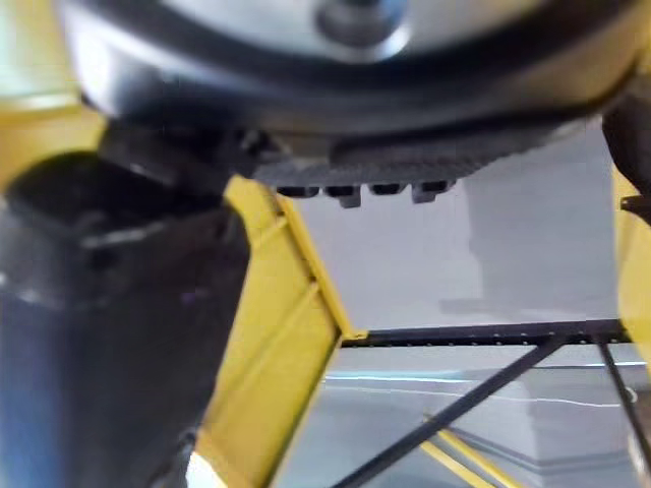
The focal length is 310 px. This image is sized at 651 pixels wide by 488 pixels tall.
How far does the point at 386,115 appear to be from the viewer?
0.051m

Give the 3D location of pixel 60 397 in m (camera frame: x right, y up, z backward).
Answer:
(-0.046, -0.025, -0.052)

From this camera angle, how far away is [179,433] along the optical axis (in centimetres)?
7.4

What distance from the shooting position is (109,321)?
49 millimetres

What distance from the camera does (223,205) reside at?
0.062 metres

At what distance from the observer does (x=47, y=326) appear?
45 millimetres

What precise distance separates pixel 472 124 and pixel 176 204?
5.4cm

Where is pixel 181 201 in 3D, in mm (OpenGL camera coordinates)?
(-27, 9, -55)

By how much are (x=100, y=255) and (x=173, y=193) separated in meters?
0.016

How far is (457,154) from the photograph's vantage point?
61 mm

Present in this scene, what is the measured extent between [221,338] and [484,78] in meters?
0.076

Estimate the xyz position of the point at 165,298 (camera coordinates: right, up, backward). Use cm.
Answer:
(-3.1, -0.9, -5.7)

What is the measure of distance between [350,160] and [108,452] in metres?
0.075

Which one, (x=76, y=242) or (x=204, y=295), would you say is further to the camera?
(x=204, y=295)

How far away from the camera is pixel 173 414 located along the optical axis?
0.071 m

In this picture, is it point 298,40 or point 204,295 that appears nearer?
point 298,40

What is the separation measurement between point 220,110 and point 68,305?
0.037m

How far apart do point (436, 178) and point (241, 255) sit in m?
0.052

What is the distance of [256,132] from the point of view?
0.175ft

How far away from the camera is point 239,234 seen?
0.069 m
